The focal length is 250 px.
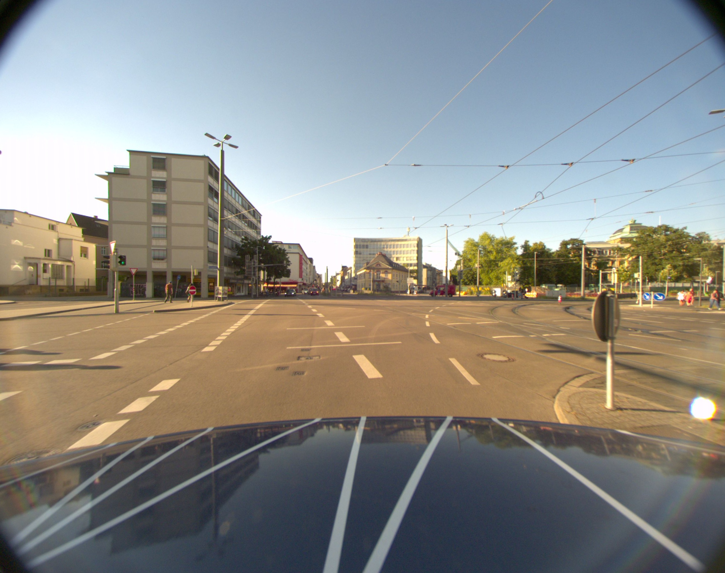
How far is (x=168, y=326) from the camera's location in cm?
1048

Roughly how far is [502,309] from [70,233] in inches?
2496

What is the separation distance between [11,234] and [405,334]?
5406cm

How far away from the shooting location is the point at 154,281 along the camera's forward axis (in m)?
35.9

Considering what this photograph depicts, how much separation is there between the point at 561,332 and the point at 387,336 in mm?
6704

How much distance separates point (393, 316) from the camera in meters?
13.9

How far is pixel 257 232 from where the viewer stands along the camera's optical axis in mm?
59932

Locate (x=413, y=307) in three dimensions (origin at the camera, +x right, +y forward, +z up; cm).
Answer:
(402, 2054, -148)

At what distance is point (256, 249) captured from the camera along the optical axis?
145ft

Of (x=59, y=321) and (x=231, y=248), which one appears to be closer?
(x=59, y=321)

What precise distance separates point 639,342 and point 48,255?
66015 millimetres

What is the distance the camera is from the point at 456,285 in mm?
53119

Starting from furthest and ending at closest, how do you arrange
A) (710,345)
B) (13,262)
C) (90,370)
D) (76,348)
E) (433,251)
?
(13,262) > (433,251) > (710,345) > (76,348) > (90,370)

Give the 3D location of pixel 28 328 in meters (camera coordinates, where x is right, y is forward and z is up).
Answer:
(-13.21, 10.03, -1.53)

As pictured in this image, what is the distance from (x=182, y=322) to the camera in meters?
11.5

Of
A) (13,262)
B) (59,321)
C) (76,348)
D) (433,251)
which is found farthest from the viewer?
(13,262)

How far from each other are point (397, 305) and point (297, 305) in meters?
8.59

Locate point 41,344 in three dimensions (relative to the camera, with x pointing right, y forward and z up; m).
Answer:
(-9.52, 7.52, -1.62)

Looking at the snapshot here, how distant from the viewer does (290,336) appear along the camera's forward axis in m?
8.57

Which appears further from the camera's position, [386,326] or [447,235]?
[447,235]

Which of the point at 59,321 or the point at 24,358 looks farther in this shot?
the point at 59,321

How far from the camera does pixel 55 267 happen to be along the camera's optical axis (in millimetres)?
37481

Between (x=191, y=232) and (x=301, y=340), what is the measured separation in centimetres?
3572
